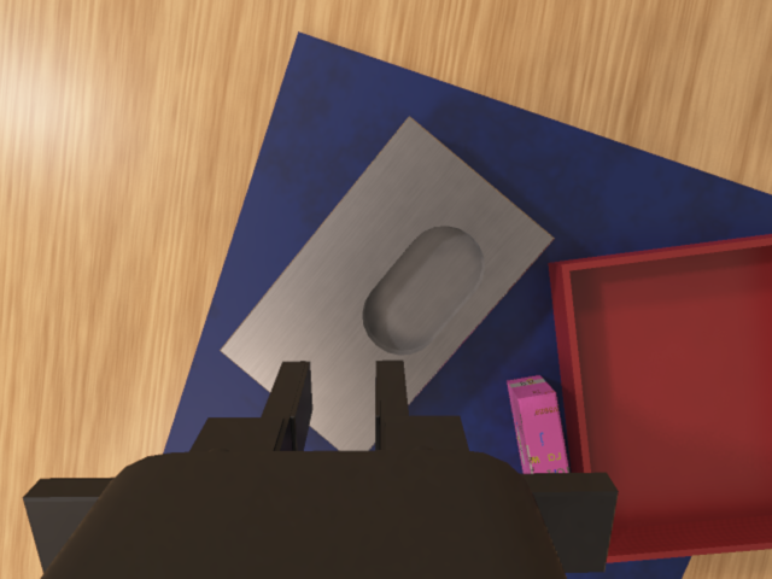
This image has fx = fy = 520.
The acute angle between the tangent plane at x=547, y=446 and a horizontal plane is 0 deg.
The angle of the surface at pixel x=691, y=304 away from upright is 90 deg.
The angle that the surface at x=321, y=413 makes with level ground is 0 deg.
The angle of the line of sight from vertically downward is 6 deg.
